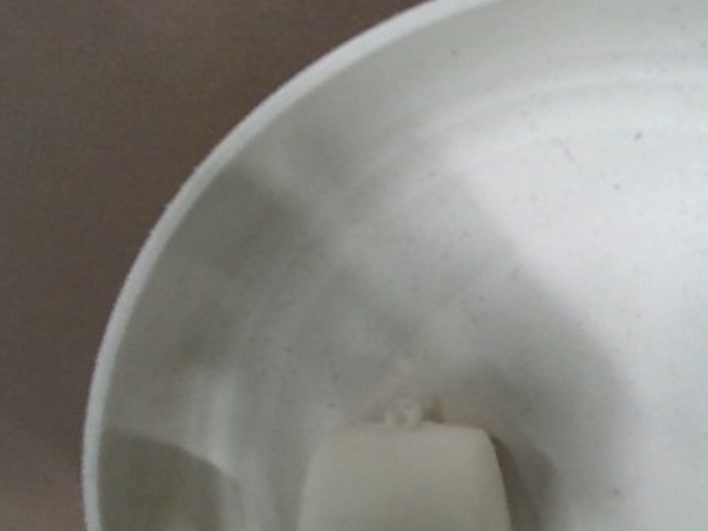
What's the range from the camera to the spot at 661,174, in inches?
5.6
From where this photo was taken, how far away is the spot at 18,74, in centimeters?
16.3
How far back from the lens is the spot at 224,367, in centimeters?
16.5
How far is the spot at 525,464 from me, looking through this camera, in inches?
6.5
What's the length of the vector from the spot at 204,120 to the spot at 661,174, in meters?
0.083
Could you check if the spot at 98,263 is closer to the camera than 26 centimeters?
Yes
